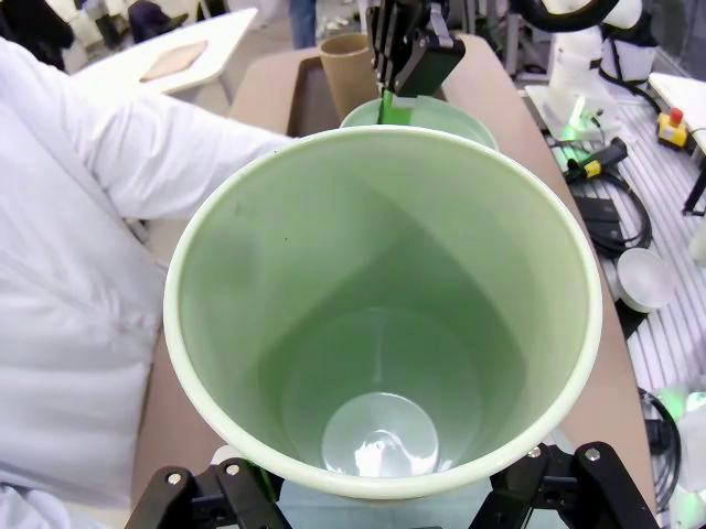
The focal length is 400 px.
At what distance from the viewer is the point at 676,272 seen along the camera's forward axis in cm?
58.6

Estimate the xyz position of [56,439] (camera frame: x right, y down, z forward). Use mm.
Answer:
(-298, 170, 299)

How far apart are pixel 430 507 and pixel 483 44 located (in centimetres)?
95.8

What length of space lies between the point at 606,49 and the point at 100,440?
2.649m

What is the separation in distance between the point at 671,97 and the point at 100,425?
4.603 ft

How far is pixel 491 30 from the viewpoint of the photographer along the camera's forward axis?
7.698 ft

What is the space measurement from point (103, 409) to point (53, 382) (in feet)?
0.247

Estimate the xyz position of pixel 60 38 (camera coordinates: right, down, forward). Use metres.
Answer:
(-1.838, -1.465, 1.709)

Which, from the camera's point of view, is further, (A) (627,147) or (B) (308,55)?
(B) (308,55)

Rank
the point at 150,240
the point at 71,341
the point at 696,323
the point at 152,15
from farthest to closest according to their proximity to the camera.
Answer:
the point at 152,15 > the point at 150,240 > the point at 696,323 > the point at 71,341

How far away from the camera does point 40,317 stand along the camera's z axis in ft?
0.989

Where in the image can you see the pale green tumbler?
(381, 332)

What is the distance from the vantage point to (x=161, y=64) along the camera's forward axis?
107.3 centimetres

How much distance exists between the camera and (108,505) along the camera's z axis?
352 mm

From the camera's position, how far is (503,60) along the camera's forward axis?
2.166m

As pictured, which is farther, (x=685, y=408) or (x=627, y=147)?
(x=627, y=147)

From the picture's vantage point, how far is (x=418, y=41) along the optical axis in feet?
0.731

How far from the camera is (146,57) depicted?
1156 mm
